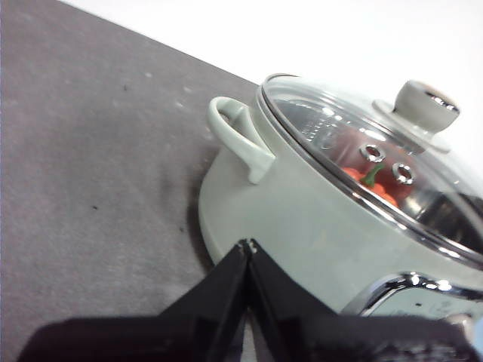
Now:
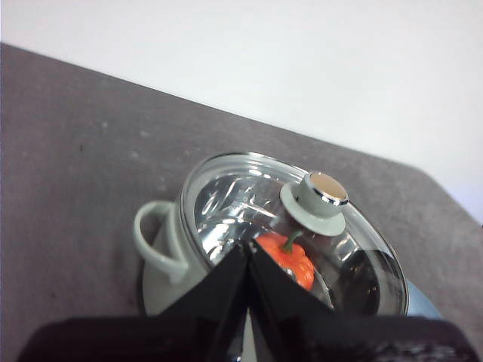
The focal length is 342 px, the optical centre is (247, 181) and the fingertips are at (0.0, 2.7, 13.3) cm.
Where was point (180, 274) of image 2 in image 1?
[264, 168]
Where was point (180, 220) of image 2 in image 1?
[263, 112]
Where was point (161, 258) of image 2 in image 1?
[244, 139]
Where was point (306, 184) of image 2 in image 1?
[412, 87]
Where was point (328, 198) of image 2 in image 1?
[442, 100]
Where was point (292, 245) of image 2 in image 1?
[373, 179]
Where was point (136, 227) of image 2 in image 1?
[212, 108]
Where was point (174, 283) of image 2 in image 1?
[254, 180]
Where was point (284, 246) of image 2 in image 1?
[366, 179]
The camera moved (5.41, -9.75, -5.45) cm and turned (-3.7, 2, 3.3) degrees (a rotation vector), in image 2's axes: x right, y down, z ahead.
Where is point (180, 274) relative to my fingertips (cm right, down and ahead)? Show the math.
Match in image 1: (264, 168)
Lens distortion: small
Without the rotation = (264, 168) rotated by (3.7, -2, -3.3) degrees = (251, 145)
Parallax in y = 145 - 274 = -129 px
Pixels from centre = 145 - 181 = -36 px
Depth = (focal length · move down - pixels from centre · move ahead) / parallax = (342 · (-9.75) - (-36) · (-5.45)) / (-129) = (-3334.5 - 196.2) / (-129) = -3530.7 / (-129) = 27.4 cm
Right of the camera = (x - centre x) · depth / focal length = (180 - 247) · 27.4 / 342 = -5.4 cm
Down from the camera = (y - centre y) · depth / focal length = (274 - 181) · 27.4 / 342 = 7.5 cm
From the fingertips = (right, down, depth) - fingertips = (-5.4, 7.5, 27.4) - (0.0, 2.7, 13.3) = (-5.4, 4.8, 14.1) cm
Between the fingers? no
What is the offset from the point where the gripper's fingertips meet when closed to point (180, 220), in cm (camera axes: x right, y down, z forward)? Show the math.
Match in image 1: (263, 112)
Lens distortion: small
Without the rotation = (263, 112) rotated by (3.7, -2, -3.3) degrees = (247, 88)
Parallax in y = 88 - 220 = -132 px
Pixels from centre = 88 - 181 = -93 px
Depth = (focal length · move down - pixels from centre · move ahead) / parallax = (342 · (-9.75) - (-93) · (-5.45)) / (-132) = (-3334.5 - 506.85) / (-132) = -3841.35 / (-132) = 29.1 cm
Right of the camera = (x - centre x) · depth / focal length = (180 - 247) · 29.1 / 342 = -5.7 cm
Down from the camera = (y - centre y) · depth / focal length = (220 - 181) · 29.1 / 342 = 3.3 cm
From the fingertips = (right, down, depth) - fingertips = (-5.7, 3.3, 29.1) - (0.0, 2.7, 13.3) = (-5.7, 0.6, 15.8) cm
Between the fingers? no
